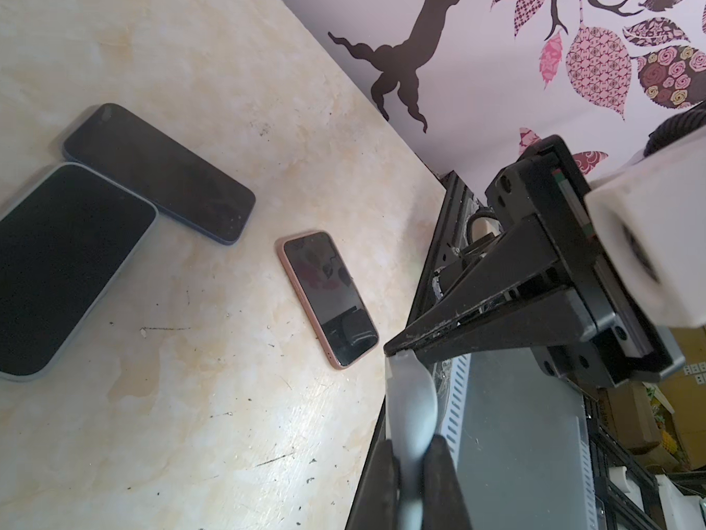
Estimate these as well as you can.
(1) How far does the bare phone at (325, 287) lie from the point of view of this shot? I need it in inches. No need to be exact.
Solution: That's 16 in.
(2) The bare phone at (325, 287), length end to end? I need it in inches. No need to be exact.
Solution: It's 6 in long.
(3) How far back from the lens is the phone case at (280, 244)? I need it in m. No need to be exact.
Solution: I'd say 0.40 m.
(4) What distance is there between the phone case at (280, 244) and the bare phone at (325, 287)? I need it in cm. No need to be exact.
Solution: Roughly 7 cm in a straight line.
